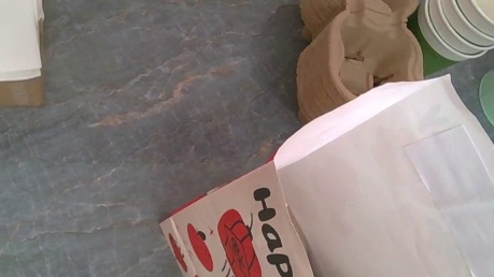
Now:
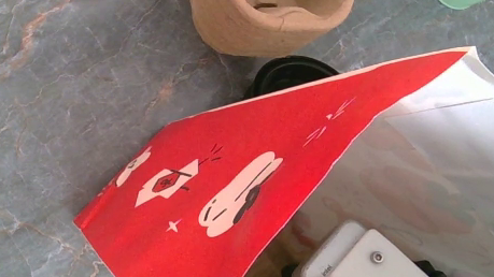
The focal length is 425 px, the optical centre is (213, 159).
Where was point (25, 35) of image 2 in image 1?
[175, 89]
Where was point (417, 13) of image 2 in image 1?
hidden
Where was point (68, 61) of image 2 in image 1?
[200, 112]
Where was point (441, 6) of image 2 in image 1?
out of view
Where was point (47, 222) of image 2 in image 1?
[160, 224]
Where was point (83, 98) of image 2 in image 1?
[205, 139]
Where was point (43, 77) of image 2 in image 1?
[181, 119]
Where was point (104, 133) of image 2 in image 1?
[215, 168]
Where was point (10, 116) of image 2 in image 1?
[153, 140]
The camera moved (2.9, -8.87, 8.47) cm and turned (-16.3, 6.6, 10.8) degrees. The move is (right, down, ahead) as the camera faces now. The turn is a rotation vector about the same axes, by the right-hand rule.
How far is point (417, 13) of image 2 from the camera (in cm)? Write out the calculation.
Match in image 1: hidden, so can't triangulate
Estimated depth ≈ 47.8 cm
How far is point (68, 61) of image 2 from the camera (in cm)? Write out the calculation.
Match in image 1: (200, 112)
Lens distortion: small
Corrected for the turn = (200, 112) rotated by (16.3, -6.6, -10.8) degrees = (126, -10)
Parallax in y = -10 - 61 = -71 px
Pixels from centre = -10 - 159 = -169 px
Depth = (focal length * move down - pixels from centre * move ahead) / parallax = (425 * (-8.87) - (-169) * 8.47) / (-71) = (-3769.75 - (-1431.43)) / (-71) = -2338.32 / (-71) = 32.9 cm
